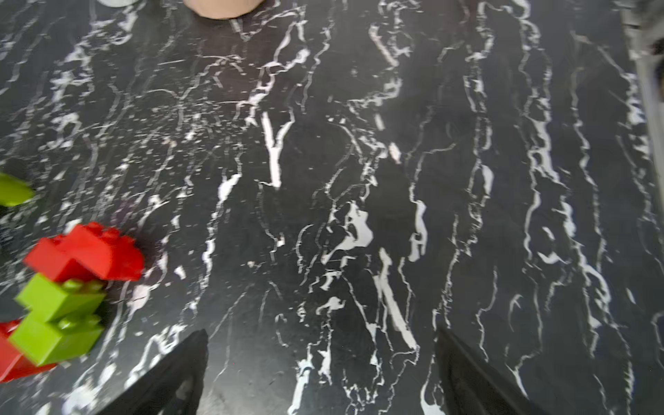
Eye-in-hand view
Distance from the claw tips to the red lego brick at column 47, row 260 is estimated at 214 mm.
The off-center distance of the lime brick at column 52, row 300 from the gripper centerline is 186 mm to the left.
The lime brick at column 52, row 300 sits 158 mm from the camera.
